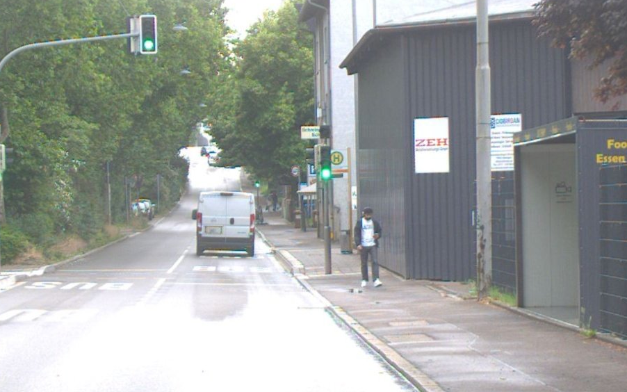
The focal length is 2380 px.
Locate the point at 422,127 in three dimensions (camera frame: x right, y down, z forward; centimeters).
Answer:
(247, -154, 5420)

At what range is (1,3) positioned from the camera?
2619 inches

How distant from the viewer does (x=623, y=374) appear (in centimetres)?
2134

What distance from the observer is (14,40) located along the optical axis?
217 feet

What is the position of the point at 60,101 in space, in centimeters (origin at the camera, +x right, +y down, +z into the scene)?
(-801, -295, 7512)

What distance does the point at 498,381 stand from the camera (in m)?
21.0

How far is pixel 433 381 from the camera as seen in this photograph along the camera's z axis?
72.2 feet

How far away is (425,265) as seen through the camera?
54783 mm

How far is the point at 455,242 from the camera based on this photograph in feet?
175

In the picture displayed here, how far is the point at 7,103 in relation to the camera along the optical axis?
221 feet

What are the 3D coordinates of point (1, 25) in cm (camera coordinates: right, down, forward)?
(-860, -467, 6555)

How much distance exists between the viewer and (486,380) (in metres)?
21.5
